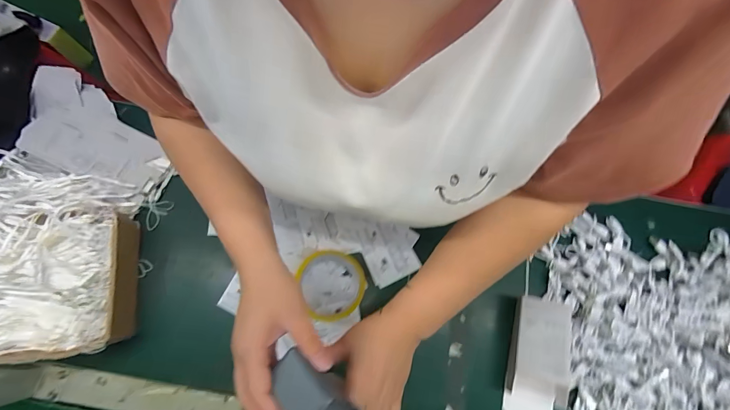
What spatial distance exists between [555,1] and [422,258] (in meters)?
0.397

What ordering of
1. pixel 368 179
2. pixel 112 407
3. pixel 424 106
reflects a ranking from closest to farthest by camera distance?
1. pixel 424 106
2. pixel 368 179
3. pixel 112 407

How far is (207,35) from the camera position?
0.196 meters

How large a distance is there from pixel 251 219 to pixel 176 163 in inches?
4.26

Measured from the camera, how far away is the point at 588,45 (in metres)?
0.161

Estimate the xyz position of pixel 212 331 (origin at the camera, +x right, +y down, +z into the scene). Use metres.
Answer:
(-0.216, 0.179, 0.474)

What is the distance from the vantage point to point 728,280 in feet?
1.620

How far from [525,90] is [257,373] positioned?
0.269 m

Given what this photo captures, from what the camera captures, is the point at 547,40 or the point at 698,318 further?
the point at 698,318

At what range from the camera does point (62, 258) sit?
1.458 feet

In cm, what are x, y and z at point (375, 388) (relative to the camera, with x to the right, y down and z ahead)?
(0.9, 16.2, 29.7)

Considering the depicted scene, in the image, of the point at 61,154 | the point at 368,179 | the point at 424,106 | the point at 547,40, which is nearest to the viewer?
the point at 547,40

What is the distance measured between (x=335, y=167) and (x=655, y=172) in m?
0.240

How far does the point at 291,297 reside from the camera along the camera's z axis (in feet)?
0.929

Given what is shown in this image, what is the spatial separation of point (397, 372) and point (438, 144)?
0.709 ft

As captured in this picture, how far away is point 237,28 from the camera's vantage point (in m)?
0.190

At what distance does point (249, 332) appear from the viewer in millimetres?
267

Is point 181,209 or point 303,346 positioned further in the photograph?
point 181,209

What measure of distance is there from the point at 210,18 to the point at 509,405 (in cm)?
54.1

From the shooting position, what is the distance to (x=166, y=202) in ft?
1.696

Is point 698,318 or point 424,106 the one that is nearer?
point 424,106

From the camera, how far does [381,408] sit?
29.8cm

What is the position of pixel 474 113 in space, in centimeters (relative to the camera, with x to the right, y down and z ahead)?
(6.6, -5.5, 20.2)
